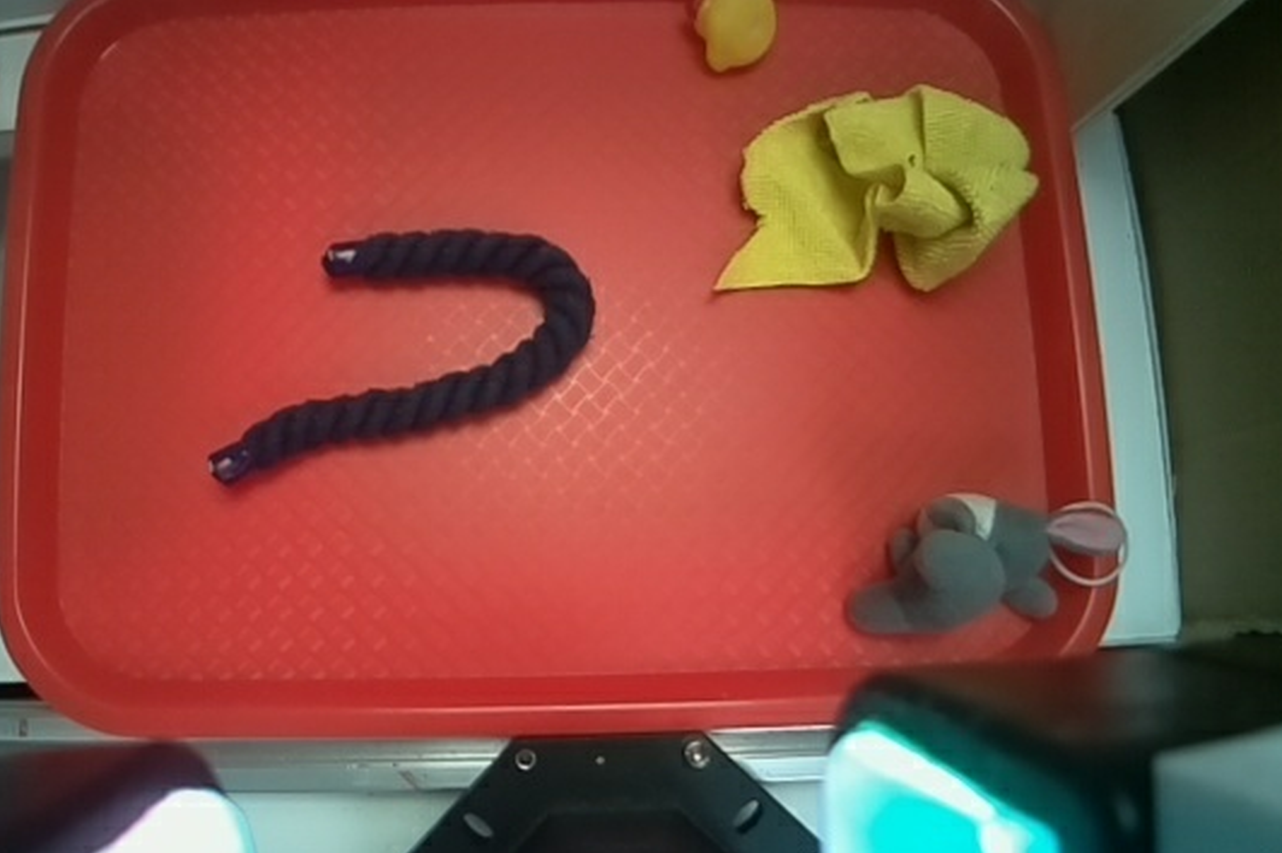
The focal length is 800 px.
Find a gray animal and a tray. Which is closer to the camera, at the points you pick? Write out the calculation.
Gray animal: pixel (962, 567), depth: about 25.0 cm
Tray: pixel (538, 572), depth: about 29.4 cm
Compare the depths: 25.0 < 29.4
Closer to the camera: gray animal
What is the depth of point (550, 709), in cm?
27.4
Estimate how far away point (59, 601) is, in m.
0.287
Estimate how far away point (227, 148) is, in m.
0.302
